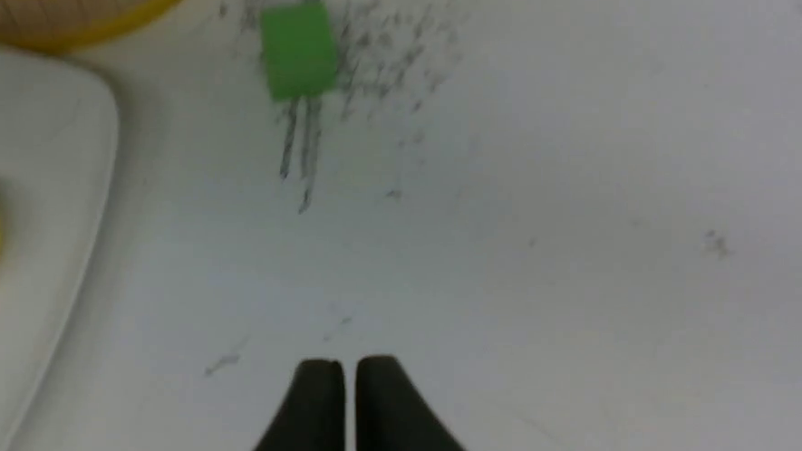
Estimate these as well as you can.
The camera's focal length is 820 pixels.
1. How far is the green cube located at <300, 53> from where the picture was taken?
409 mm
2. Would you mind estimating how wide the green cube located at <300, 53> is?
36 mm
